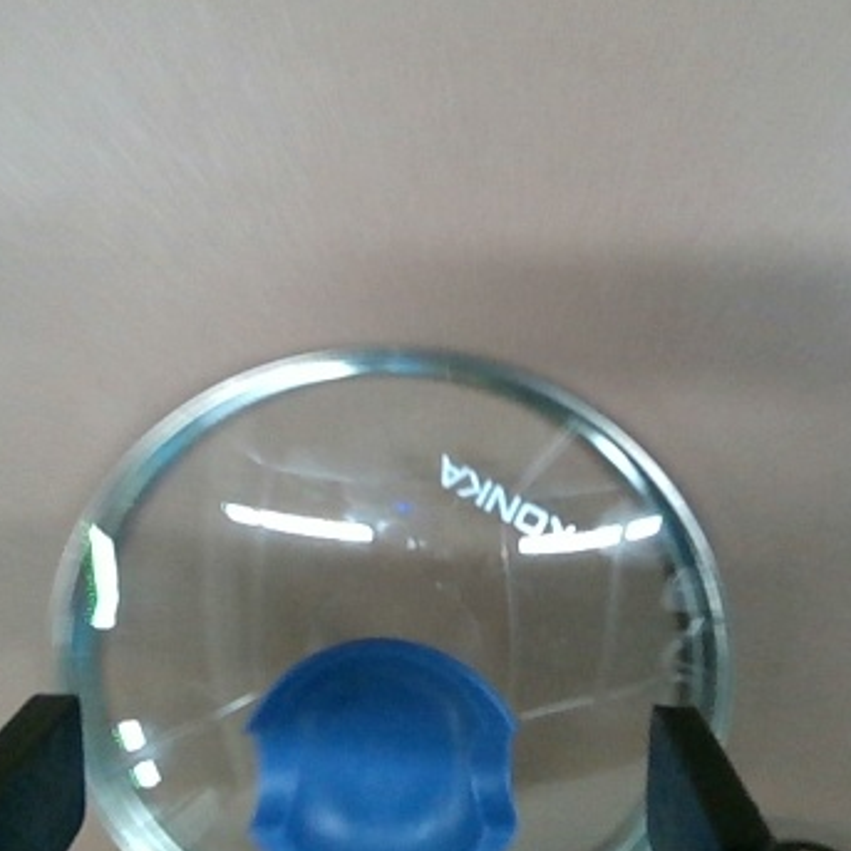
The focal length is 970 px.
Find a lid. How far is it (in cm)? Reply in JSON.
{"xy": [383, 601], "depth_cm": 24.8}
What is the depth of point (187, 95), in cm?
22.7
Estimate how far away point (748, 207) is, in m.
0.230
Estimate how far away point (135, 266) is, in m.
0.234
